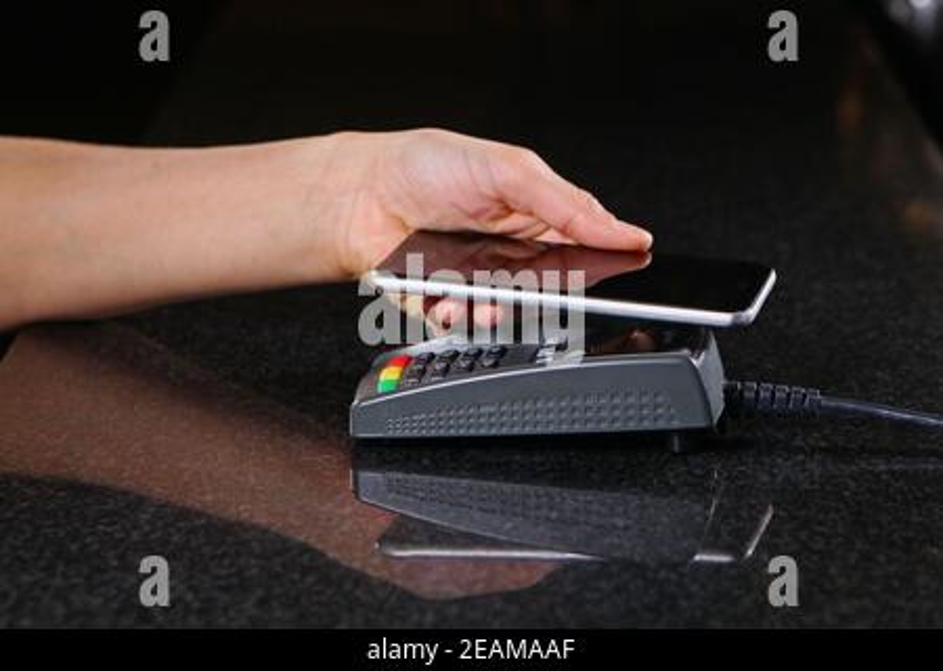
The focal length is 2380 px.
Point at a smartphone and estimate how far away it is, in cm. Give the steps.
Location: (585, 269)
Endpoints: (380, 265), (765, 294)
Apparent span = √((765 - 380)² + (294 - 265)²) = 386 px
True span ≈ 14.2 cm
Depth = focal length × true span / apparent span = 2380 × 14.2 / 386 = 87.6 cm
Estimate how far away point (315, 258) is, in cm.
101.2
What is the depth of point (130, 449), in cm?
87.9
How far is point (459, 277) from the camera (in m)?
0.87
